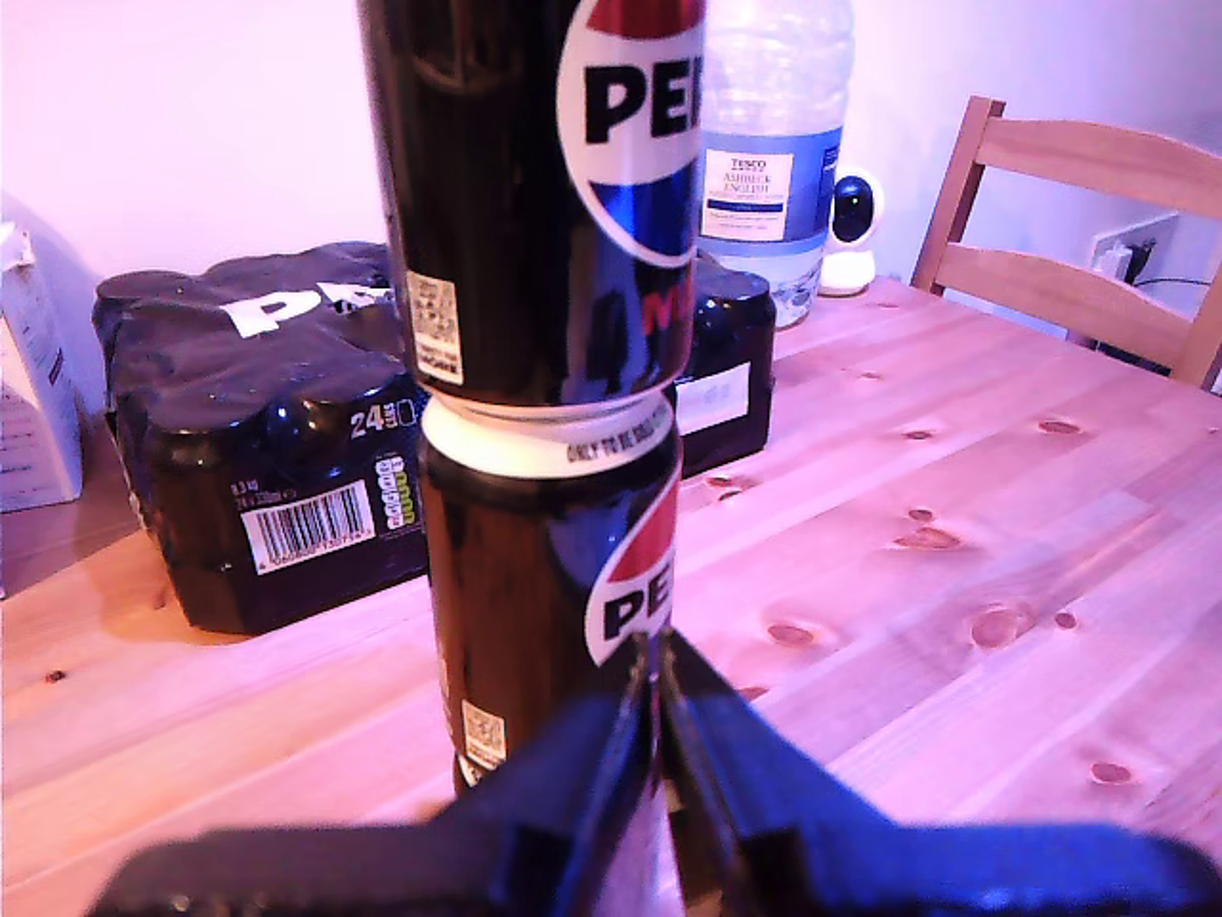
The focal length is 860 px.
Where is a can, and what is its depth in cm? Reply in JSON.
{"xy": [537, 125], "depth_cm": 14.3}
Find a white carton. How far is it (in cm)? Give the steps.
Pixel: (41, 428)
Opposite edges: (41, 276), (41, 505)
Size in pixels = 505 − 276 = 229 px
Physical size ≈ 14.3 cm
Distance = focal length × physical size / size in pixels = 860 × 14.3 / 229 = 53.7 cm
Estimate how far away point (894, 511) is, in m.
0.558
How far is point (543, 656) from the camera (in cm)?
20.2
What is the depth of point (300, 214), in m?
0.644
